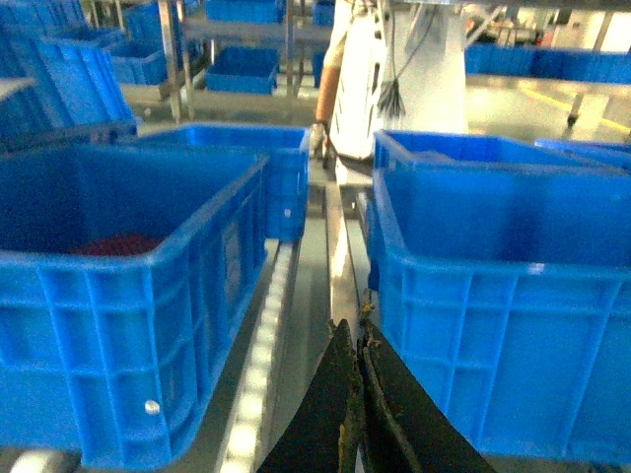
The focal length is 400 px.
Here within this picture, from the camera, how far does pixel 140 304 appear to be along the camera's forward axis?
9.53 inches

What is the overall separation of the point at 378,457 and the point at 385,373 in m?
0.016

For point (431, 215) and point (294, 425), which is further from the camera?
point (431, 215)

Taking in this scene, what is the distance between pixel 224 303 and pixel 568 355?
0.972ft

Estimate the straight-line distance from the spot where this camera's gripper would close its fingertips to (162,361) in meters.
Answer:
0.213

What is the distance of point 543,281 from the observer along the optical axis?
9.85 inches

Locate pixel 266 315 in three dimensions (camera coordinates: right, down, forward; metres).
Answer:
(-0.076, 0.092, 0.515)

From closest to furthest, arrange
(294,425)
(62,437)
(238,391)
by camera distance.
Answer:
(294,425) < (62,437) < (238,391)

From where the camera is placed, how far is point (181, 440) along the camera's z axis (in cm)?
30.3

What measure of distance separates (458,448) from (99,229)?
2.503 feet

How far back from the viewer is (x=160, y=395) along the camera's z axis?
0.895 feet

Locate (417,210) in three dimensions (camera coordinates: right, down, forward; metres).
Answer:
(0.137, -0.052, 0.590)

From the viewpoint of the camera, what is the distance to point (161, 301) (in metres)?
0.251

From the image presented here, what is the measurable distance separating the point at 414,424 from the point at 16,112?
86.4cm

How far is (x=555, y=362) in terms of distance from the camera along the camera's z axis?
0.899 feet

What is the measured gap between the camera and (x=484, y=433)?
30.5 centimetres

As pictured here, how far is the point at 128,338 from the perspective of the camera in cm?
25.4

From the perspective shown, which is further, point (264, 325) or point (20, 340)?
point (264, 325)

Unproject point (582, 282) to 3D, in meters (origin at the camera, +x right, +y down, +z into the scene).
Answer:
(0.162, 0.023, 0.249)

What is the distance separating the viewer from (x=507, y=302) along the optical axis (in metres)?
0.254

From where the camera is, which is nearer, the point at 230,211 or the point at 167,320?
the point at 167,320

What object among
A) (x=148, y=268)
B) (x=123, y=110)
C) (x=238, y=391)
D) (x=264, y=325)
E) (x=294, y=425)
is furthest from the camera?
(x=123, y=110)

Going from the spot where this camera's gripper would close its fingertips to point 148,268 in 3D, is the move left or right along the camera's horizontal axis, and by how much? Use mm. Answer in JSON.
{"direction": "left", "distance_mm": 113}

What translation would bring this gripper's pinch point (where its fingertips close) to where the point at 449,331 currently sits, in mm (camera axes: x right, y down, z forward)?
(76, 37, 171)

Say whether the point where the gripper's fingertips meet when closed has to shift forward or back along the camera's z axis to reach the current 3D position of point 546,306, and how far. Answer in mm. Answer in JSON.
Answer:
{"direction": "forward", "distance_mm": 155}

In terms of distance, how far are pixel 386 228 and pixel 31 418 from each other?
295 mm

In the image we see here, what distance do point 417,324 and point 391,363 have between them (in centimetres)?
19.9
